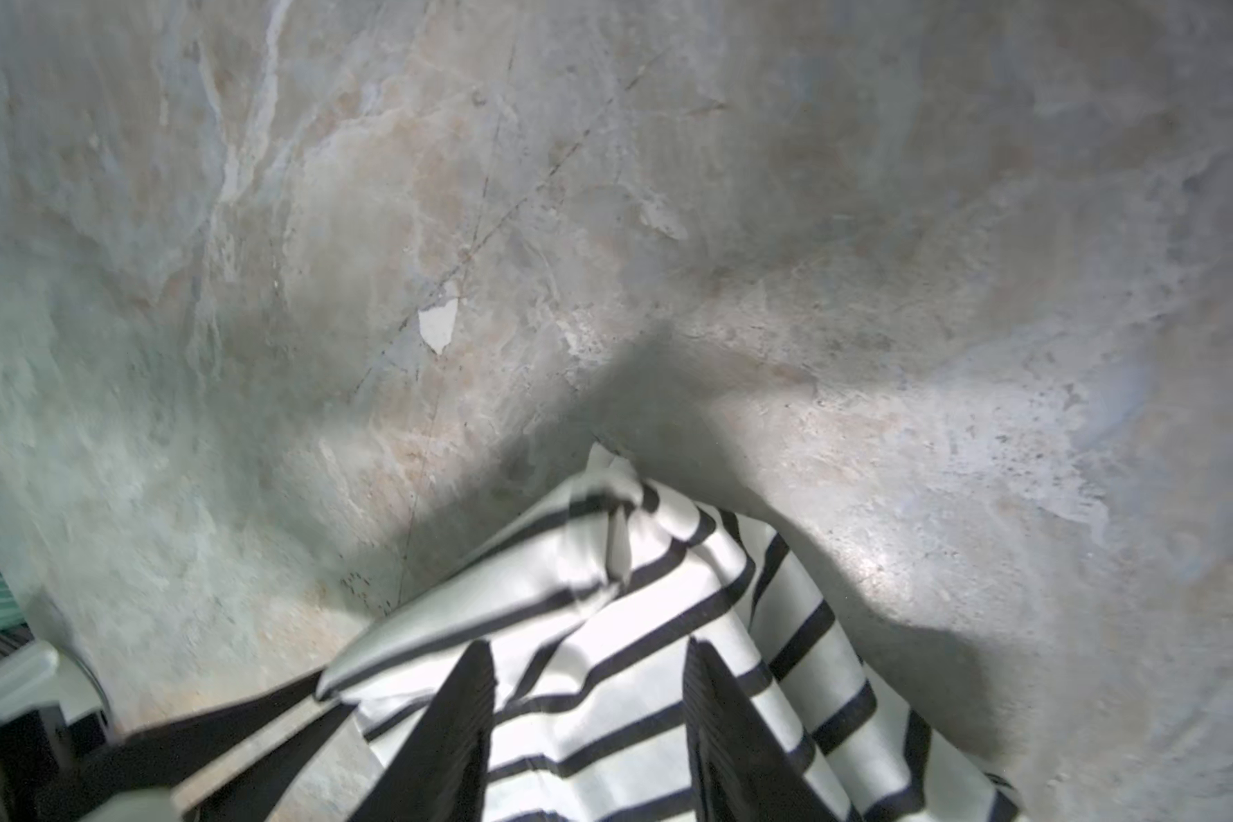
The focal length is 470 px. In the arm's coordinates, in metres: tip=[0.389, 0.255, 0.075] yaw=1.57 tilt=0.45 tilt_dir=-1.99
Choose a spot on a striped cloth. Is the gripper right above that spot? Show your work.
Striped cloth: at (621, 569)
Where the gripper would land: (624, 579)
Gap right in the picture ≈ -0.002 m
Gap up in the picture ≈ 0.002 m
Picture right, in the arm's axes = (cos(yaw), sin(yaw)) = (cos(1.57), sin(1.57)) = (0.001, 1.000)
Picture up, in the arm's axes = (-sin(yaw), cos(yaw)) = (-1.000, 0.001)
Move = gap right * picture right + gap up * picture up = -0.002 * (0.001, 1.000) + 0.002 * (-1.000, 0.001) = (-0.002, -0.002) m
Target = tip + move = (0.389, 0.255) + (-0.002, -0.002) = (0.387, 0.253) m
Distance to move = sqrt((-0.002)^2 + (-0.002)^2) = 0.003 m
Lined up (within 0.02 m)? 0.003 < 0.02, so yes
